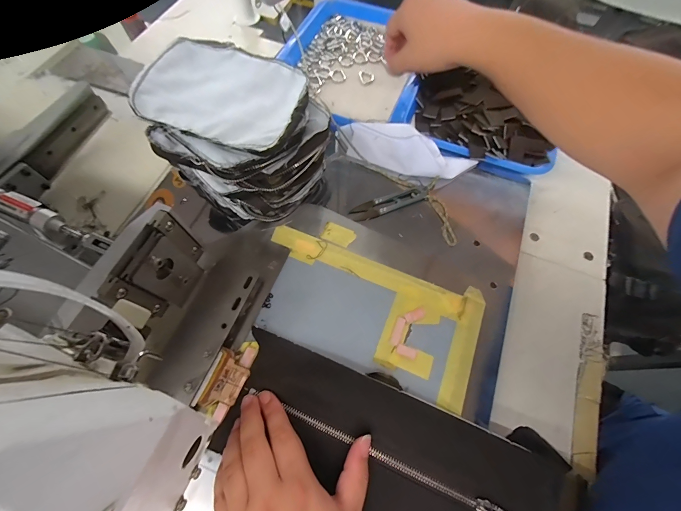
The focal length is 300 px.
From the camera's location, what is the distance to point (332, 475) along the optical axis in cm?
26.2

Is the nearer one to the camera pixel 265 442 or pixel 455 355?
pixel 265 442

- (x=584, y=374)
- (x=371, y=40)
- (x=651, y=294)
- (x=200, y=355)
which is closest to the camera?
(x=200, y=355)

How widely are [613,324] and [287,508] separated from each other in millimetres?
494

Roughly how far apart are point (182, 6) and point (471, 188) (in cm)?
61.9

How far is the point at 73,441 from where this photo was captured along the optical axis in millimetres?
88

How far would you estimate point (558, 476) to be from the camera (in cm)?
27.4

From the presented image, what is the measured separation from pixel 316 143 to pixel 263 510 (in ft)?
1.036

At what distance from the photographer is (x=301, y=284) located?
0.347 m

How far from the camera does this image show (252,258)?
13.83 inches

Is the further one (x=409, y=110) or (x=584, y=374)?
(x=409, y=110)

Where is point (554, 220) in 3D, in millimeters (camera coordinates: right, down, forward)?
(288, -47, 408)

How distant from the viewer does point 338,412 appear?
0.941 ft

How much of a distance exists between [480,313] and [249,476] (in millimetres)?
267

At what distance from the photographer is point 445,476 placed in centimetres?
27.3

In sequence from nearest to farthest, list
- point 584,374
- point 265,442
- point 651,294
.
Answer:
point 265,442 < point 584,374 < point 651,294

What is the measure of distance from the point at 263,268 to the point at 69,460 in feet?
0.866

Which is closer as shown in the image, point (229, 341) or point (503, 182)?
point (229, 341)

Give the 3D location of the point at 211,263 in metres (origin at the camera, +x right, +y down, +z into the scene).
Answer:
(-0.147, 0.010, 0.345)

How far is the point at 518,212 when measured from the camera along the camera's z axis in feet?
1.287

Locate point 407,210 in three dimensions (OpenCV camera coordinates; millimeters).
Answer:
(85, -57, 386)

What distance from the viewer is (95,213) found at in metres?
0.373

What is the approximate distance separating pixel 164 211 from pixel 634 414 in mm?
570
